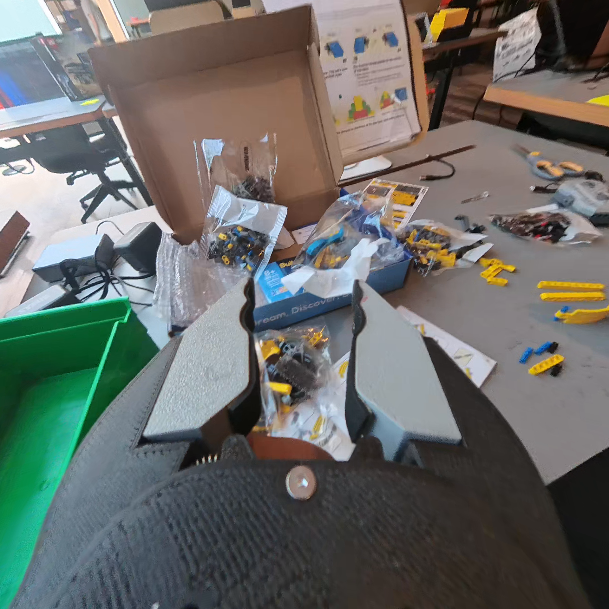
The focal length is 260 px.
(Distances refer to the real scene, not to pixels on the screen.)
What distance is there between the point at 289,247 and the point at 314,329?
7.84 inches

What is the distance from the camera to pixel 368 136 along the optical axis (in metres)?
0.543

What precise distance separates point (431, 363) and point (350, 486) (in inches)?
1.87

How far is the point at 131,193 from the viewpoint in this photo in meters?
2.224

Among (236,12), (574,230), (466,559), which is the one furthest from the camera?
(236,12)

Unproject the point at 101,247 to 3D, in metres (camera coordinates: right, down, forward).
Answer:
(-0.378, -0.107, 0.476)

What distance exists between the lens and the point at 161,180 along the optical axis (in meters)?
0.425

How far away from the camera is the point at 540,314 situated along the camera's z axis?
0.328 m

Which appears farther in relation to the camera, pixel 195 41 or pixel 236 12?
pixel 236 12

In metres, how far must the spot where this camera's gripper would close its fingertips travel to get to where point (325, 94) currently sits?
0.410

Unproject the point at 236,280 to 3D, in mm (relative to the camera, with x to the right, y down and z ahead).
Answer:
(-109, -39, 412)

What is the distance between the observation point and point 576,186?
0.447 meters

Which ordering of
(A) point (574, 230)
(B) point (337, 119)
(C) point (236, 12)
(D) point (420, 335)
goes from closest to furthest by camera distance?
(D) point (420, 335)
(A) point (574, 230)
(B) point (337, 119)
(C) point (236, 12)

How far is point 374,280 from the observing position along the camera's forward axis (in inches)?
13.53

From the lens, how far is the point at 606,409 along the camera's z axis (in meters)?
0.252

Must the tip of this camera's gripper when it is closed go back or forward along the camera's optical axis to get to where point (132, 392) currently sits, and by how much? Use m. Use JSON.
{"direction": "back", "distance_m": 0.080}

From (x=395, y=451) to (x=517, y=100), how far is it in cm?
101.9

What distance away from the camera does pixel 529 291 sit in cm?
35.5

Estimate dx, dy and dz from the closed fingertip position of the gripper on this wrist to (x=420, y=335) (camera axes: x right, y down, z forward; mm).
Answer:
(42, 26, -60)

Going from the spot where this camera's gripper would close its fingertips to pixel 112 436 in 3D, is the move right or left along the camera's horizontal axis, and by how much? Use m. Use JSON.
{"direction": "left", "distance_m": 0.046}

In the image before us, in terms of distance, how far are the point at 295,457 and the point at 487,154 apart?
0.808 m

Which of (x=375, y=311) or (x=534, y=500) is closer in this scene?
(x=534, y=500)

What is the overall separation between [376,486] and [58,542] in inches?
2.29

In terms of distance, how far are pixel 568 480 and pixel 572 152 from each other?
28.06 inches

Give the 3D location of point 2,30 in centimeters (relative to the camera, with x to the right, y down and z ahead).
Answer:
(-471.9, -427.8, 399.1)

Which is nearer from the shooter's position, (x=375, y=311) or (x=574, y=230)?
(x=375, y=311)

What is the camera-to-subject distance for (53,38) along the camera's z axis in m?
1.343
